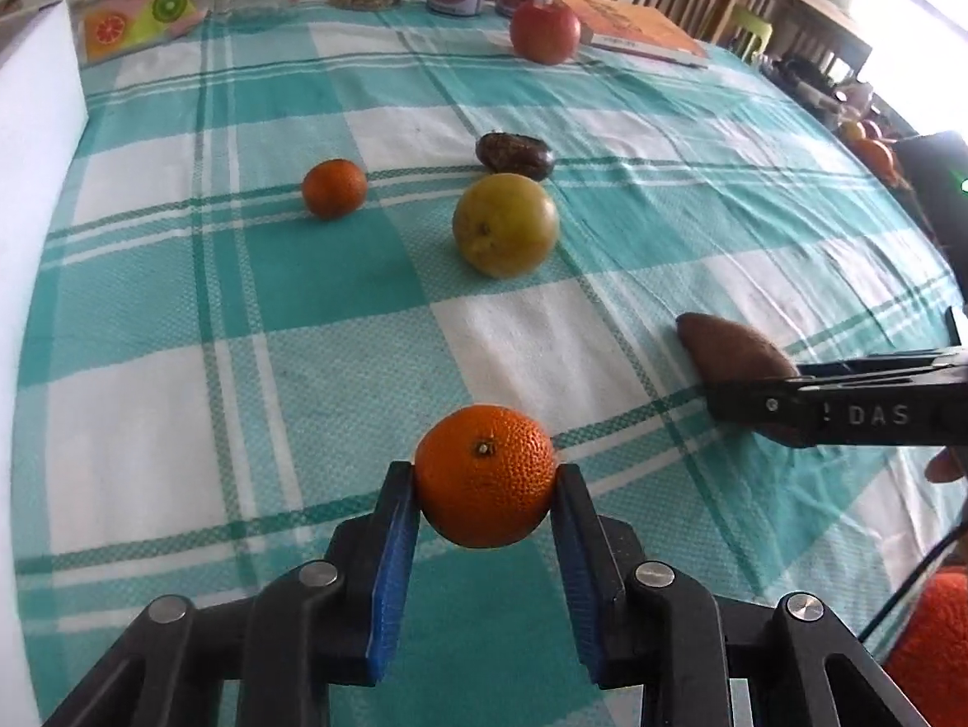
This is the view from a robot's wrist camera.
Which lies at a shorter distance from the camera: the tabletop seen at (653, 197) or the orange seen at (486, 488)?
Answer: Going with the orange.
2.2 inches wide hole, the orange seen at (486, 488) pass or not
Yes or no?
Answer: yes
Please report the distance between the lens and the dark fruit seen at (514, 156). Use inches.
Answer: Close to 10.6 inches.
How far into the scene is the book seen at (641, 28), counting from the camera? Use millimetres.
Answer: About 531 millimetres from the camera.
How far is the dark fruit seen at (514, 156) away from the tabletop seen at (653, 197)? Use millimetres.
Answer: My estimate is 114 millimetres.
